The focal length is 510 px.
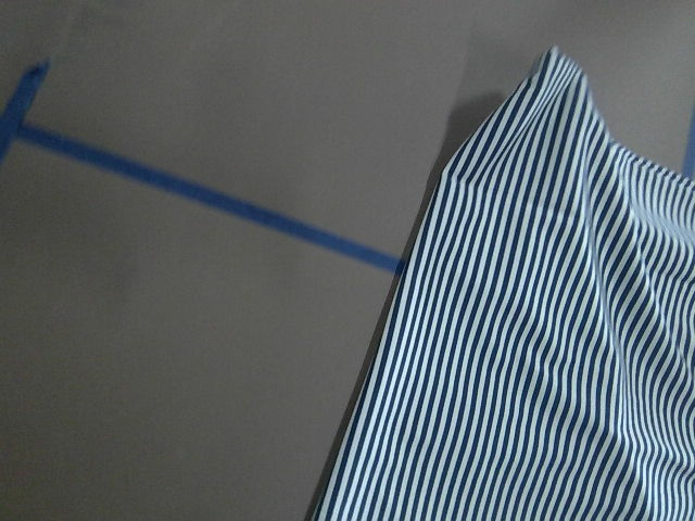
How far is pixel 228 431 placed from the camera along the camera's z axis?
0.827 ft

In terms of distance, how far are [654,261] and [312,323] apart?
0.227 metres

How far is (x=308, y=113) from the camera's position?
261 millimetres

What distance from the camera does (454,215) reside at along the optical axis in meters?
0.287

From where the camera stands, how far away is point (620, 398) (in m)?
0.307

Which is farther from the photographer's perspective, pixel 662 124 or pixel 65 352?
pixel 662 124

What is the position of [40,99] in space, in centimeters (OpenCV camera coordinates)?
(-14.3, -7.6, 23.4)

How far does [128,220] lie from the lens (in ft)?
0.792

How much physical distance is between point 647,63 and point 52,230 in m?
0.360

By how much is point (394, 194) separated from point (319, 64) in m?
0.079

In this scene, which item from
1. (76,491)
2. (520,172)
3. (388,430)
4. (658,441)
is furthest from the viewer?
(658,441)

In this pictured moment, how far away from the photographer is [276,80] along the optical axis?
0.846 feet

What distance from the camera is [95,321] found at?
23.7 cm

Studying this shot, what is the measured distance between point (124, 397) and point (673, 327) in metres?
0.329

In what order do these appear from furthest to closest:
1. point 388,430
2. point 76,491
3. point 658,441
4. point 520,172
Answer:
point 658,441, point 520,172, point 388,430, point 76,491

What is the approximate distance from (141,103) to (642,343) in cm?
32.4

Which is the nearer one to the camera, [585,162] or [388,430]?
[388,430]

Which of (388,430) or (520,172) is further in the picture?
(520,172)

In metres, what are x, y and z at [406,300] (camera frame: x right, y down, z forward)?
(0.032, 0.020, 0.278)

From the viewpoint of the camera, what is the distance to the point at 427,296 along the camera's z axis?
0.926ft

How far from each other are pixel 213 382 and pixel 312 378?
4.9cm

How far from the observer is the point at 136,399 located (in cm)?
24.1

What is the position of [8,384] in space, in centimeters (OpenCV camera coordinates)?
(-15.1, 5.4, 22.3)
